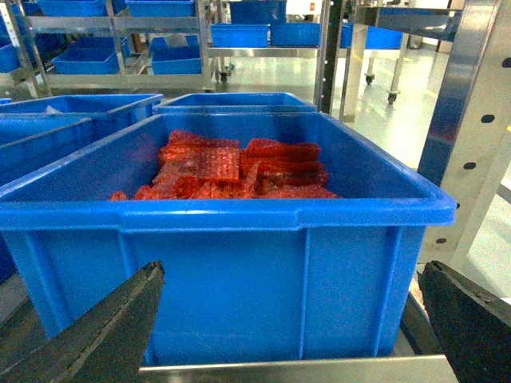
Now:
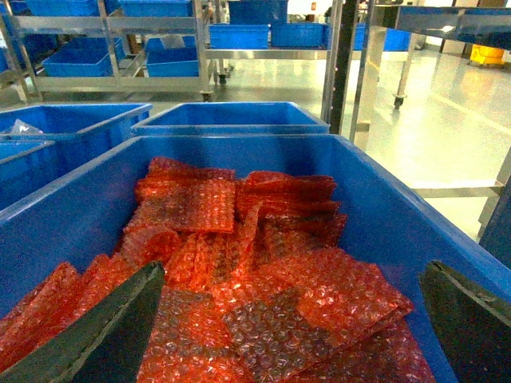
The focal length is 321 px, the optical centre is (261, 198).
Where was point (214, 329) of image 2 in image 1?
hidden
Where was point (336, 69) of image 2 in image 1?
[326, 61]
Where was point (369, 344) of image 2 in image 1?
hidden
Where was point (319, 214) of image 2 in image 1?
[307, 173]
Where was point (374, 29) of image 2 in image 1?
[357, 27]
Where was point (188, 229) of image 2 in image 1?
[203, 178]
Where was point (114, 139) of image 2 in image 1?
[134, 121]
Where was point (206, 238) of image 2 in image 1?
[217, 187]
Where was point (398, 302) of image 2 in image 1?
hidden
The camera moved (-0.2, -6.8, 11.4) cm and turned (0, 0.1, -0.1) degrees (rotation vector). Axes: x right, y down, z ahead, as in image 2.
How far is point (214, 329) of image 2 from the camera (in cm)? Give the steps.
Same point in image 1: hidden, so can't triangulate
Depth ≈ 25.0 cm
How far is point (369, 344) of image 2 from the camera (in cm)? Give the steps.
Same point in image 1: hidden, so can't triangulate
Depth ≈ 23.8 cm
